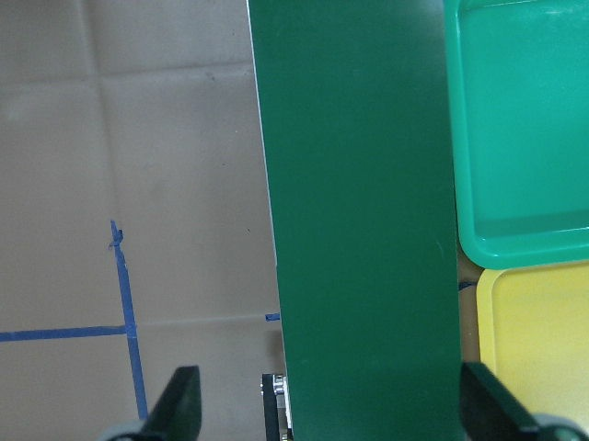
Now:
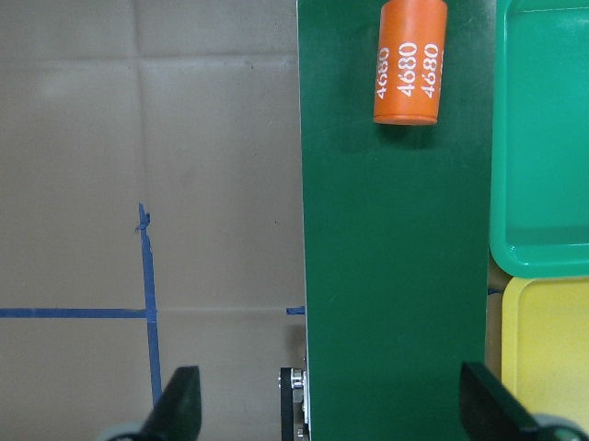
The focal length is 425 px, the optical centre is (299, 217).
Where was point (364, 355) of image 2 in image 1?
[341, 356]
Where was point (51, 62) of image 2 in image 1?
[12, 86]
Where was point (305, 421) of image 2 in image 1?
[288, 426]
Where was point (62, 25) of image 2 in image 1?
[21, 48]
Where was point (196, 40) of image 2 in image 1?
[156, 55]
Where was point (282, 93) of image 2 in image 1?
[245, 102]
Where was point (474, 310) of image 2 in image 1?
[446, 304]
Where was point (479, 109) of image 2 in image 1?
[434, 107]
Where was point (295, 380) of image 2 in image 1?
[277, 386]
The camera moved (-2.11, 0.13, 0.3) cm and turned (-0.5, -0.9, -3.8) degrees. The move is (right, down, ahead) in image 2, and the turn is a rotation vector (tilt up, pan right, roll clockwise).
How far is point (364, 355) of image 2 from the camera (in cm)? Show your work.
Match in image 1: (341, 356)
Lens distortion: small
Corrected for the turn = (341, 356) rotated by (0.5, 0.9, 3.8) degrees = (338, 355)
Parallax in x = 338 − 364 = -26 px
Pixels from centre = 338 − 299 = 39 px
Depth = (focal length × move right − pixels from centre × move ahead) / parallax = (425 × (-2.11) − 39 × 0.3) / (-26) = (-896.75 − 11.7) / (-26) = -908.45 / (-26) = 34.9 cm
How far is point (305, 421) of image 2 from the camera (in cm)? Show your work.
Match in image 1: (288, 426)
Lens distortion: small
Corrected for the turn = (288, 426) rotated by (0.5, 0.9, 3.8) degrees = (281, 420)
Parallax in x = 281 − 305 = -24 px
Pixels from centre = 281 − 299 = -18 px
Depth = (focal length × move right − pixels from centre × move ahead) / parallax = (425 × (-2.11) − (-18) × 0.3) / (-24) = (-896.75 − (-5.4)) / (-24) = -891.35 / (-24) = 37.1 cm
